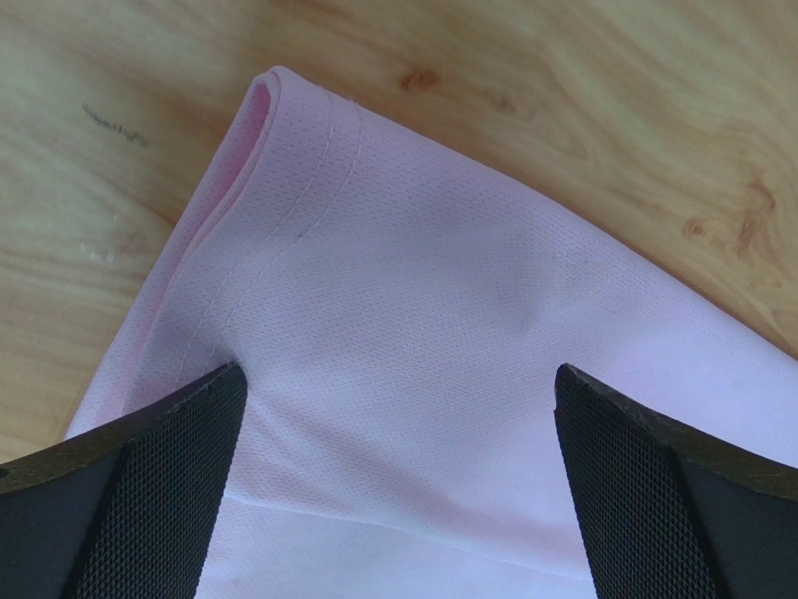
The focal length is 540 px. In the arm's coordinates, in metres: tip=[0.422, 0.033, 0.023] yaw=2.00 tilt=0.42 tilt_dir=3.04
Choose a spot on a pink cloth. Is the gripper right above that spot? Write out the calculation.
Pink cloth: at (398, 285)
Where the gripper would land: (394, 364)
Error right in the picture ~ 0.001 m
Error up in the picture ~ 0.025 m
Picture right, in the arm's axes = (cos(yaw), sin(yaw)) = (cos(2.00), sin(2.00)) = (-0.416, 0.909)
Picture up, in the arm's axes = (-sin(yaw), cos(yaw)) = (-0.909, -0.416)
Move = error right * picture right + error up * picture up = 0.001 * (-0.416, 0.909) + 0.025 * (-0.909, -0.416) = (-0.023, -0.009) m
New position = tip + move = (0.422, 0.033) + (-0.023, -0.009) = (0.399, 0.024) m
Length of the move = sqrt((-0.023)**2 + (-0.009)**2) = 0.025 m
Lined up (within 0.02 m)? 0.025 >= 0.02, so no
